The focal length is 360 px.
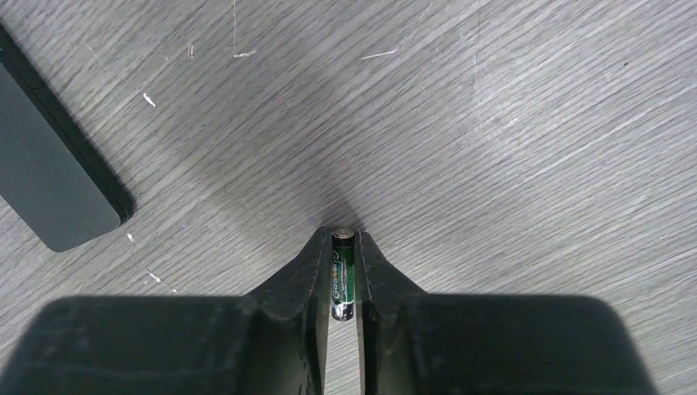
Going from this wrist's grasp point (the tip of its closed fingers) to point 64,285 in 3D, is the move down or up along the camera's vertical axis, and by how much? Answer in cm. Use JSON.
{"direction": "down", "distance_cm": 2.5}

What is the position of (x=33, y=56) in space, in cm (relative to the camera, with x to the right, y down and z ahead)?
(-11.5, -5.1, 12.7)

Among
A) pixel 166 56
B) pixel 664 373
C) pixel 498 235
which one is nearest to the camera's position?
pixel 166 56

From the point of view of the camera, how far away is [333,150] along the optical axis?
137mm

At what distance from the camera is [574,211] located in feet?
0.468

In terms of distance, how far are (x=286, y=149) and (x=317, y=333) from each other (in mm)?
74

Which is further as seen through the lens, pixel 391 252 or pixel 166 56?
pixel 391 252

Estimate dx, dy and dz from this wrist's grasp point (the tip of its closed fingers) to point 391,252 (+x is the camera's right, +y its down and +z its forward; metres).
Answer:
(0.021, 0.006, 0.004)

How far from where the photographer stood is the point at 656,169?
0.442 ft

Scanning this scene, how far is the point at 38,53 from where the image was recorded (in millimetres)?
127

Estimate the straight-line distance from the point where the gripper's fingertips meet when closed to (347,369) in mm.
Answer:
78

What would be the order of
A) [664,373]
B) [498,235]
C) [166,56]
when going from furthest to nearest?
[664,373] > [498,235] > [166,56]

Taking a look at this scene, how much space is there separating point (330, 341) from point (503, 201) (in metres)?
0.105

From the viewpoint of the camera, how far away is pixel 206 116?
0.134m

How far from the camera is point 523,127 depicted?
0.130m

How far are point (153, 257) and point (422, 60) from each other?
14.2cm

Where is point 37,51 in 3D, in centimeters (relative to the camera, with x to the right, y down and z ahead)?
(-11.3, -5.3, 12.7)

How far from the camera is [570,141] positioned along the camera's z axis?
0.132m

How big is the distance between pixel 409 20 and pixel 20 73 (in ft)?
0.446

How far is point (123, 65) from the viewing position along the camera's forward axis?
127 mm

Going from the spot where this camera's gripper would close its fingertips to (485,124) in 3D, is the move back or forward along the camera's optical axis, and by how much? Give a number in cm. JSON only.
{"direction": "back", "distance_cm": 1.9}

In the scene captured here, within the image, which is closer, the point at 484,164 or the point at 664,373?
the point at 484,164

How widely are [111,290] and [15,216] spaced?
2.01 inches

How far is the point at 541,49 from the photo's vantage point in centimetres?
12.0

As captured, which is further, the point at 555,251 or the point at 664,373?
the point at 664,373

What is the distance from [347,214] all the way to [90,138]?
106mm

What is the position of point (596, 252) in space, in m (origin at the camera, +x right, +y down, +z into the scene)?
(0.104, 0.023, 0.150)
